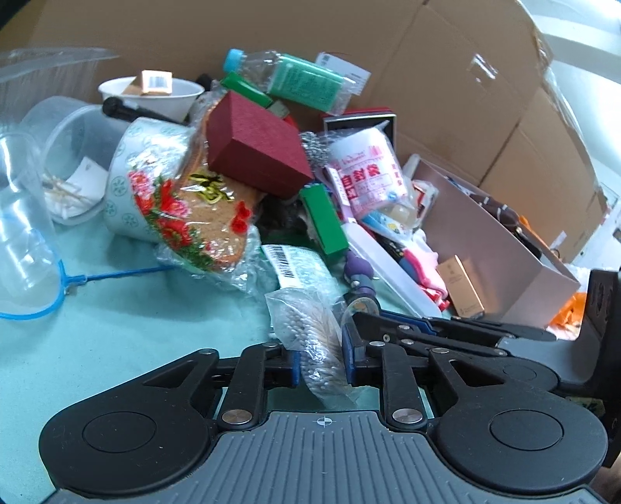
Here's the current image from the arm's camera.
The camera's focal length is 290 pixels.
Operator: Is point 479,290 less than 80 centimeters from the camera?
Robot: Yes.
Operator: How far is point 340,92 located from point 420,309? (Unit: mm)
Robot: 266 millimeters.
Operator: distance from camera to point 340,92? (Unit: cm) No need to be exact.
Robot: 31 centimeters.
